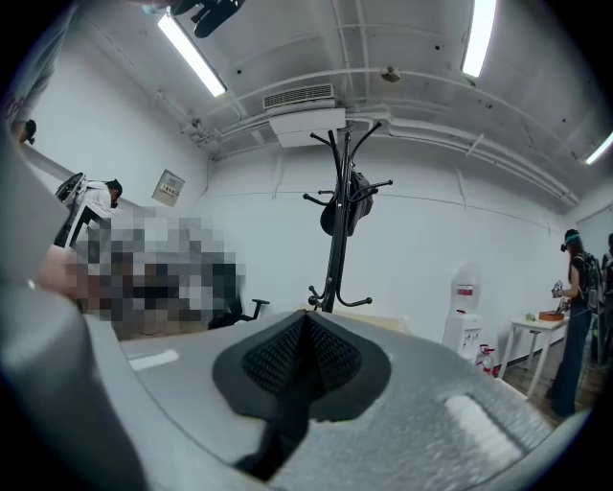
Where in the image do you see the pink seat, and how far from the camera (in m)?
No pink seat in view.
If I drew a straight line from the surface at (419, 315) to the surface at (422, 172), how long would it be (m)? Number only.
1.72
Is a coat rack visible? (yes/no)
Yes.
